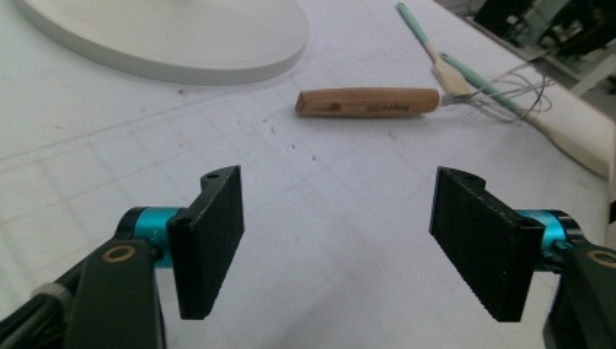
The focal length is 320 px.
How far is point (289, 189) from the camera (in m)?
0.172
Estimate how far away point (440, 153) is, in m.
0.243
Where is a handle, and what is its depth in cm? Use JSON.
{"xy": [372, 102], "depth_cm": 22.3}
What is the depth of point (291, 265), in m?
0.145
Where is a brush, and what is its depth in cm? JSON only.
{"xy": [449, 77], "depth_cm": 32.5}
